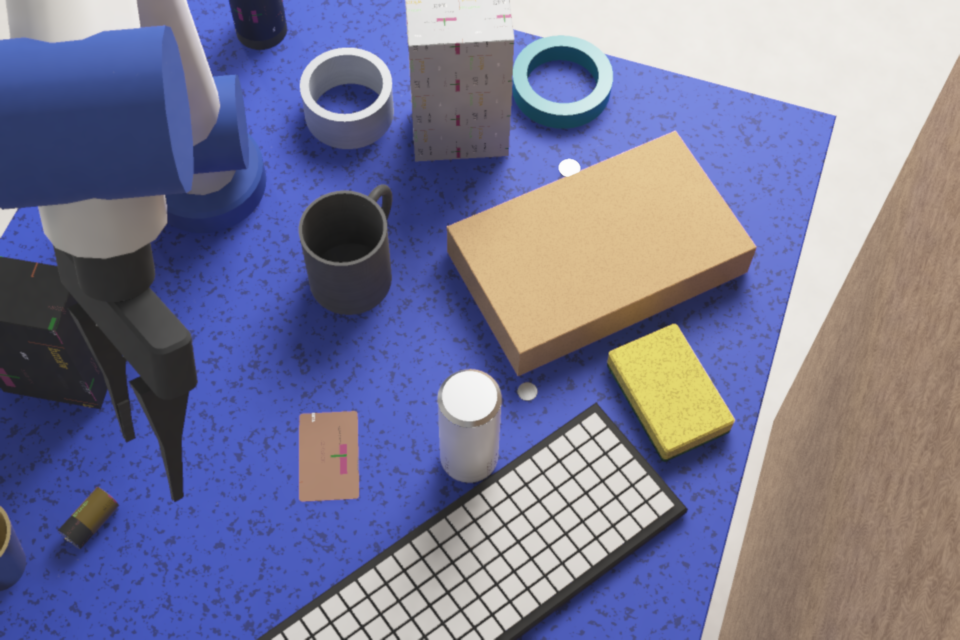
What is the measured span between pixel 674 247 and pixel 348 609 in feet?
1.488

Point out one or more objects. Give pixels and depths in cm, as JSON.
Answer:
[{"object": "battery", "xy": [88, 517], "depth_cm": 116.7}, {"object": "coin", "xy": [569, 167], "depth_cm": 137.2}]

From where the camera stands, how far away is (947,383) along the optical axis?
2.957 ft

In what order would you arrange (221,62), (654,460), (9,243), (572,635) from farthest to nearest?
(221,62)
(9,243)
(654,460)
(572,635)

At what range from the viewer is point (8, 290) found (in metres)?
1.120

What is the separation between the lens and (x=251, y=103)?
4.620 ft

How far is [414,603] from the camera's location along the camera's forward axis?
44.99 inches

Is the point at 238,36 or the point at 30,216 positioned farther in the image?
the point at 238,36

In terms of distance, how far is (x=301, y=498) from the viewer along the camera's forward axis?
1.203m

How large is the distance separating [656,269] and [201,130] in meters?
0.440

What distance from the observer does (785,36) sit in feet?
7.971

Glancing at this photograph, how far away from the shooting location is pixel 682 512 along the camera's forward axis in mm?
1188

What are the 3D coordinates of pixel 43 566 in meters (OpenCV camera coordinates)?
(-0.382, 0.216, 1.172)

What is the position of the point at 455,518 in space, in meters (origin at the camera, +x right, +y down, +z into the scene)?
(-0.022, 0.175, 1.179)

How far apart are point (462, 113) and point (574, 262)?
187 mm

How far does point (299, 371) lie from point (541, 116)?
0.371 metres

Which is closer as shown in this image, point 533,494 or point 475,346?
point 533,494

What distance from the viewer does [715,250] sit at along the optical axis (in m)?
1.273
